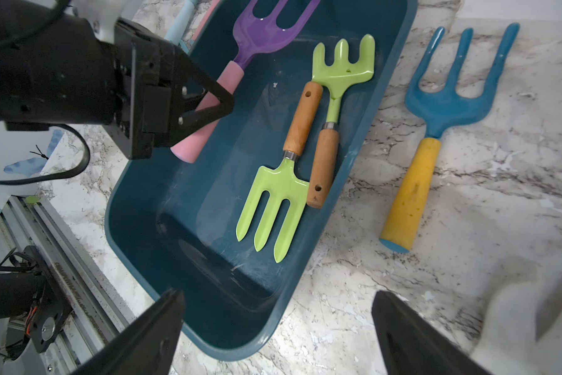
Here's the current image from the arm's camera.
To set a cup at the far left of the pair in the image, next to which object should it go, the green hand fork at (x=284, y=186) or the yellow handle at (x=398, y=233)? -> The green hand fork.
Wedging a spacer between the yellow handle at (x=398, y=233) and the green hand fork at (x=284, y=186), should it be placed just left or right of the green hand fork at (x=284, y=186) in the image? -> Right.
